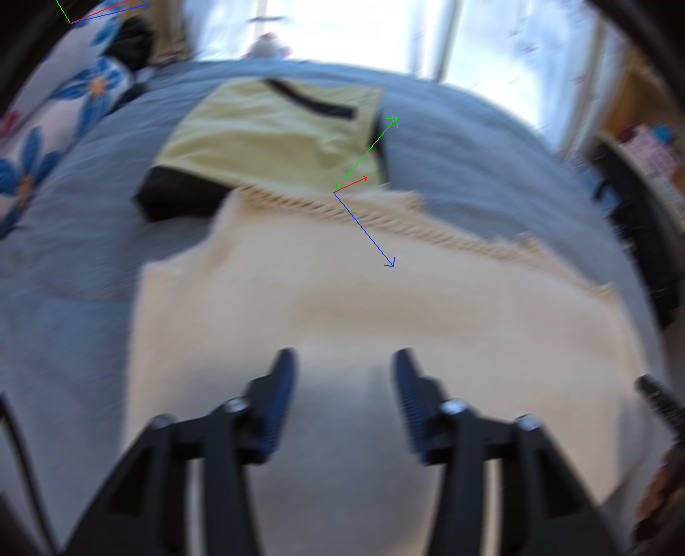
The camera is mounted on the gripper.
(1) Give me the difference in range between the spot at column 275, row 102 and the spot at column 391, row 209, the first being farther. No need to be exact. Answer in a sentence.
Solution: In this image, the spot at column 275, row 102 is behind the spot at column 391, row 209 by roughly 8 centimeters.
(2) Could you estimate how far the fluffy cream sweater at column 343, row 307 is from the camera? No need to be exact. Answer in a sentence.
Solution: The distance between the lens and the fluffy cream sweater at column 343, row 307 is 16 centimeters.
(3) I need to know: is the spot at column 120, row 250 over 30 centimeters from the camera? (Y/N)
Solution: N.
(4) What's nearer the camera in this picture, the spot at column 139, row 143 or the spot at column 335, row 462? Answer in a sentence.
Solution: Comparing the spot at column 139, row 143 with the spot at column 335, row 462, the nearer to the camera is the spot at column 335, row 462.
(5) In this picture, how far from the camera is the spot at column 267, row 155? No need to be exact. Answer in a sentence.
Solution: The spot at column 267, row 155 appears at a camera distance of 23 centimeters.
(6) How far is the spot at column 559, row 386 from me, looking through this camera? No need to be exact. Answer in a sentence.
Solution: Measured from the camera, the spot at column 559, row 386 is 14 centimeters away.
